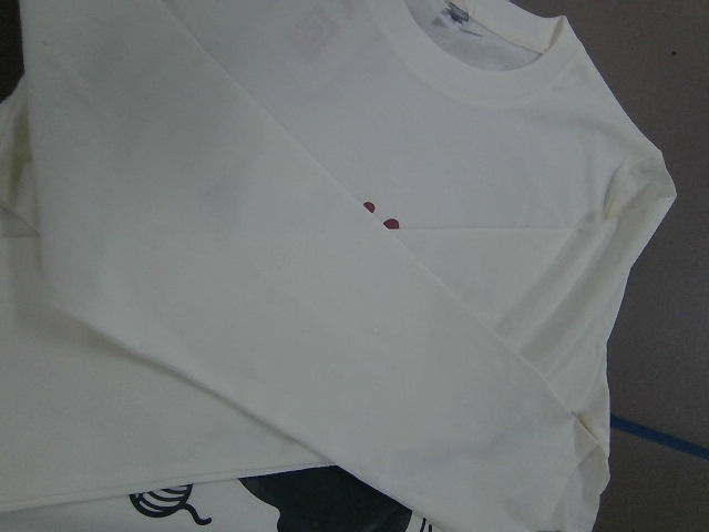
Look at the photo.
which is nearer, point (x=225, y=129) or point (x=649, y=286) point (x=225, y=129)
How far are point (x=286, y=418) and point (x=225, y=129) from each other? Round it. approx. 6 in
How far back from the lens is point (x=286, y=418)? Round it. approx. 12 in
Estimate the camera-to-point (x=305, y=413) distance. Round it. approx. 12 in
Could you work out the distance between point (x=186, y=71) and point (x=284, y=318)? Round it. approx. 6 in
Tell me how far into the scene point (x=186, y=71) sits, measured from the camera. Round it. approx. 11 in
